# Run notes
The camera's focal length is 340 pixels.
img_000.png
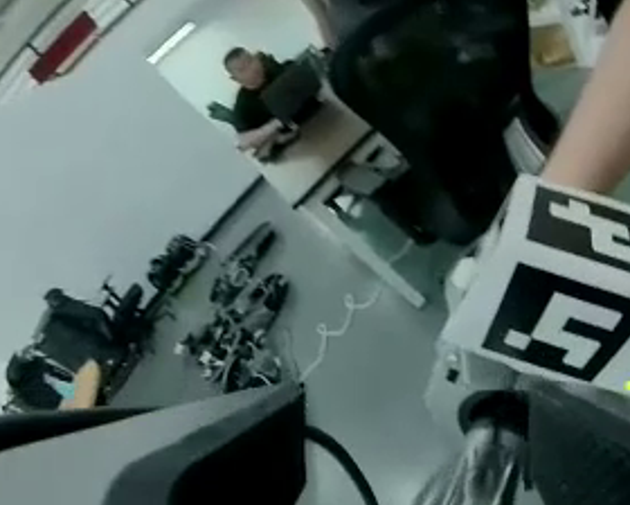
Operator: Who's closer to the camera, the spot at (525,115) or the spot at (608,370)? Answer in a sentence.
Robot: Pretty sure it's the spot at (608,370).
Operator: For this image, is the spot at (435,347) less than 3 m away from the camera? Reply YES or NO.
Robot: YES.
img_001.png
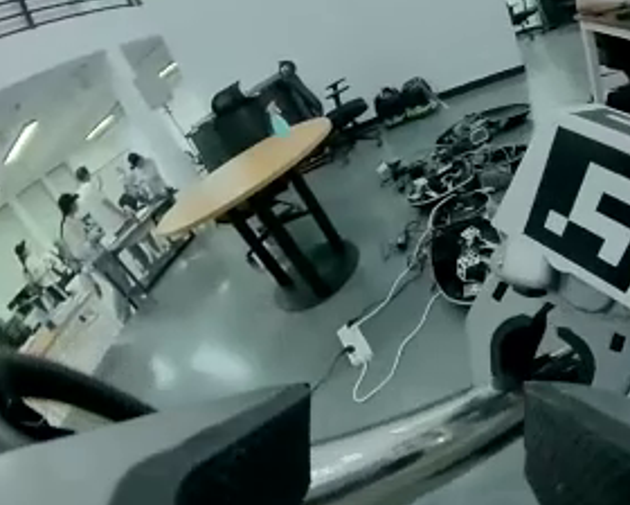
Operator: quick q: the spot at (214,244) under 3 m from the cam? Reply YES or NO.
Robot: NO.
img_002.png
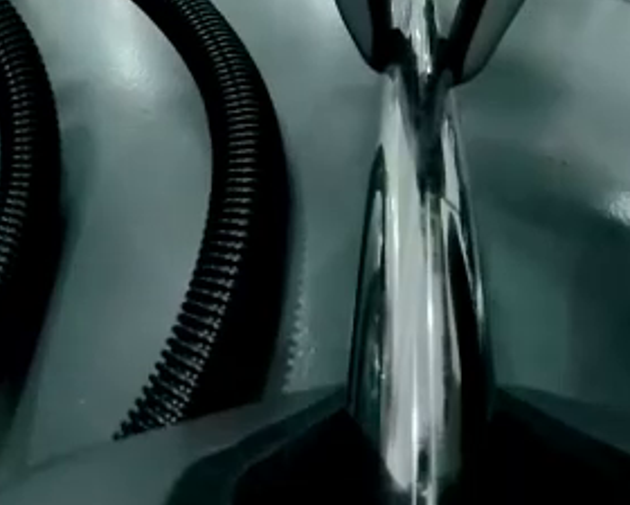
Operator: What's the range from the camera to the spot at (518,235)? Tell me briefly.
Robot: About 0.18 m.
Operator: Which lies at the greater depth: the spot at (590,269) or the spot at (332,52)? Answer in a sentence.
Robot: The spot at (332,52) lies farther out.
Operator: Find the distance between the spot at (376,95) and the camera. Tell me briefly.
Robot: Close to 0.23 m.
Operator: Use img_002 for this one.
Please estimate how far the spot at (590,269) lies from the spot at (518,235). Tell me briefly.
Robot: ~0.05 m
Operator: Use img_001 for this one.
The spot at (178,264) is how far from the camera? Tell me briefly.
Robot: Roughly 3.75 m.
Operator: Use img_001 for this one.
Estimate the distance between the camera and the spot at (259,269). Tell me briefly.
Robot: 2.57 m.
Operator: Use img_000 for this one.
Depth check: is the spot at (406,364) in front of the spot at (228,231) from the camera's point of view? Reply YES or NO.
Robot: YES.
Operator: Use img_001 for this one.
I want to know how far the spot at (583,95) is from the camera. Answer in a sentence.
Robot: It's 1.96 m away.
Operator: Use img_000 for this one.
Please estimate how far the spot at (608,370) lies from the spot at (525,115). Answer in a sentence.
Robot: That's roughly 0.75 m.
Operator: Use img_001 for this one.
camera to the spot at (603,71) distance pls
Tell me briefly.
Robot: About 1.50 m.
